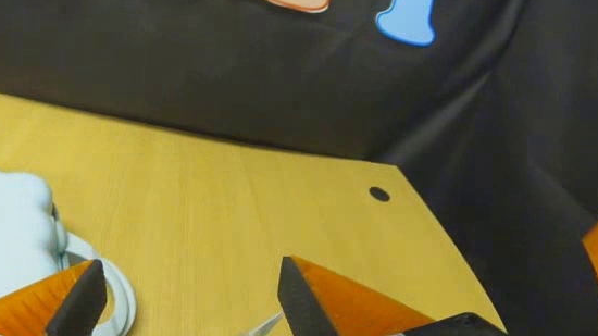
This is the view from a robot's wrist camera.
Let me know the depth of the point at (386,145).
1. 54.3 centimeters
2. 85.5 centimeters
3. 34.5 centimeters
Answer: 2. 85.5 centimeters
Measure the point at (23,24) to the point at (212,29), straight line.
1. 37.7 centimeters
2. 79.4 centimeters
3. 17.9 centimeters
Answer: 1. 37.7 centimeters
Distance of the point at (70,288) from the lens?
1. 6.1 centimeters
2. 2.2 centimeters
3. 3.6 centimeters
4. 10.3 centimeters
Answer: 4. 10.3 centimeters
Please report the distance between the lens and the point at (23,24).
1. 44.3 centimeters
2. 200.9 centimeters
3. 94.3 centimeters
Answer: 1. 44.3 centimeters
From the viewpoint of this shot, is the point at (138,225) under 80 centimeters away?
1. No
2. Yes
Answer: 2. Yes
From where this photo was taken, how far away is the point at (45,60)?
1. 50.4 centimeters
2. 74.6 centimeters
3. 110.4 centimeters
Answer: 1. 50.4 centimeters
